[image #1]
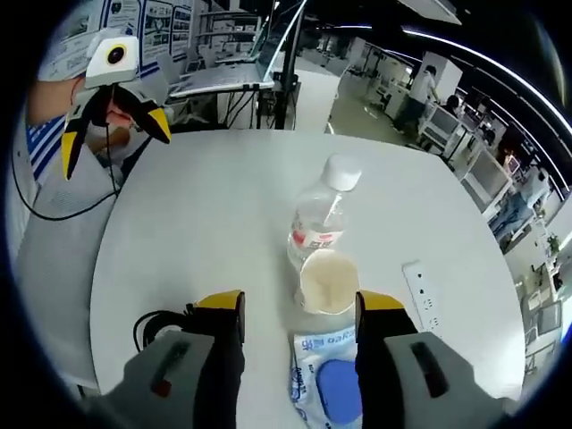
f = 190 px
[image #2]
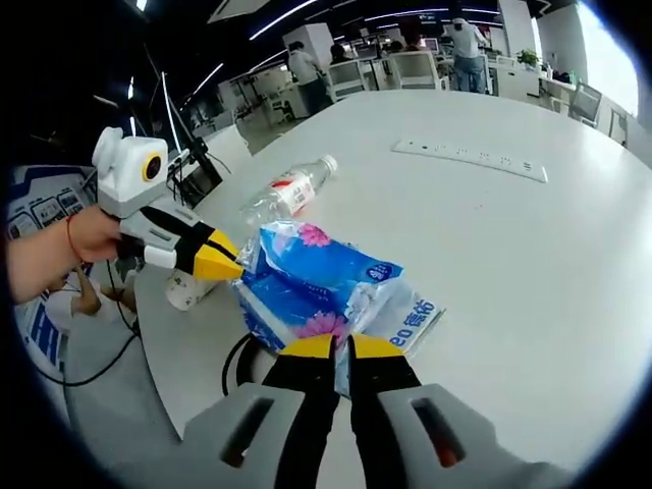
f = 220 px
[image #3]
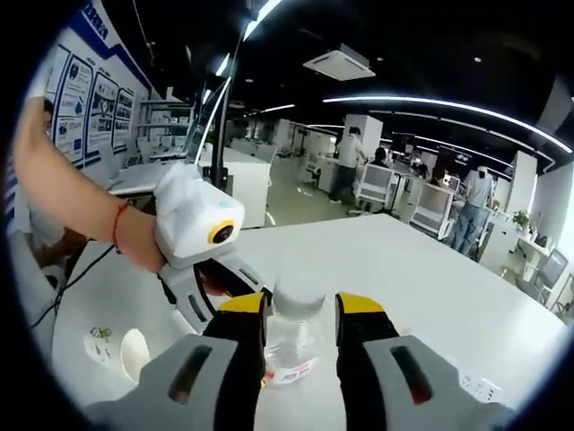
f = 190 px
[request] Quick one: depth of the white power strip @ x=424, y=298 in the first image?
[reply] 0.255m
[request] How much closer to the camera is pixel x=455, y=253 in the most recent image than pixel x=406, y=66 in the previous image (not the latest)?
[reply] 1.063m
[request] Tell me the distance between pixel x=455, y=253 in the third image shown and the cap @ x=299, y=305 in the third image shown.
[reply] 0.779m
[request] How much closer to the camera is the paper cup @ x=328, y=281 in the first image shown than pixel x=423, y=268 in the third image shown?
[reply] 0.244m
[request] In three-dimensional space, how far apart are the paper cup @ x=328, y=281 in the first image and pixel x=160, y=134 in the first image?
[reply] 0.241m
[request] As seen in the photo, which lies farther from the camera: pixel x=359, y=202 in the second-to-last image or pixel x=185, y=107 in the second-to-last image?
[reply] Pixel x=185, y=107 in the second-to-last image
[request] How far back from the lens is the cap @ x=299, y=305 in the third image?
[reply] 0.112m
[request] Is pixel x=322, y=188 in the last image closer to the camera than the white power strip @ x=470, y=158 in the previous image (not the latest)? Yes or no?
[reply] No
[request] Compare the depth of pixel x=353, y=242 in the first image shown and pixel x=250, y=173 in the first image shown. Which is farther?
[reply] Pixel x=250, y=173 in the first image shown
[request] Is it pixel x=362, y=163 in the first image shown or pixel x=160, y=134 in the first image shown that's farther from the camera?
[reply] Pixel x=362, y=163 in the first image shown
